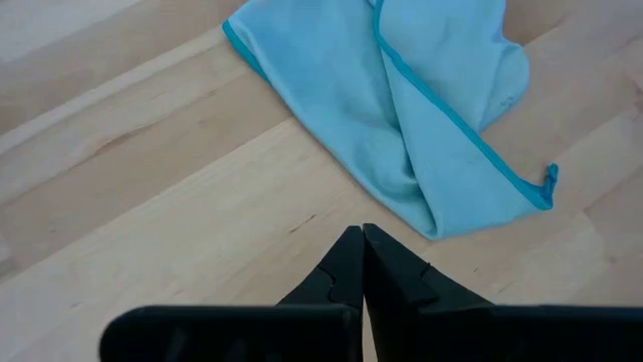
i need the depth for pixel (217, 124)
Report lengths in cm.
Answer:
Looks like 24.6 centimeters.
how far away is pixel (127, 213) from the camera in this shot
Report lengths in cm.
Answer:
Somewhere near 22.9 centimeters.
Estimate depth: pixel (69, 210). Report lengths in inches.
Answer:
8.9 inches or so.
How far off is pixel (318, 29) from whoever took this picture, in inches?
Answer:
I'd say 10.4 inches.
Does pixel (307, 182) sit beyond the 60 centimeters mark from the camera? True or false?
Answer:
False.
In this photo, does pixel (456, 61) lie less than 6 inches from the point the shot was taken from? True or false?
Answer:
False.
